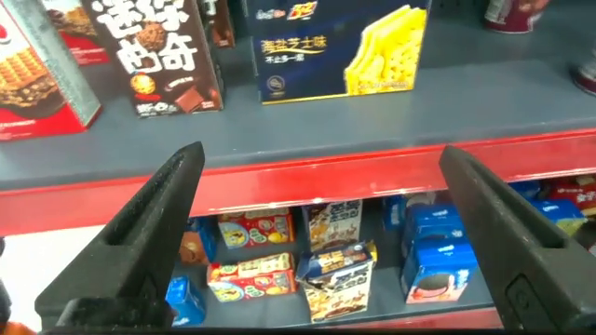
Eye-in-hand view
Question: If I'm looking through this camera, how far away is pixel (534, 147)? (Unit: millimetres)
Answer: Its depth is about 255 millimetres.

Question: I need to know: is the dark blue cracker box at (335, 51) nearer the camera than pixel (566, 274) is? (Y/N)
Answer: N

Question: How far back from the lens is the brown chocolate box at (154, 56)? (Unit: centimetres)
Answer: It's about 24.3 centimetres away.

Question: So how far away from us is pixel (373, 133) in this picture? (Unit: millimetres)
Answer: 264 millimetres, roughly.

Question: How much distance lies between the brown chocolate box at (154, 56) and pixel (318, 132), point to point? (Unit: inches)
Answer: They're about 5.9 inches apart.

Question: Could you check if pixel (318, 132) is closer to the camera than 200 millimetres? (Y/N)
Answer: N

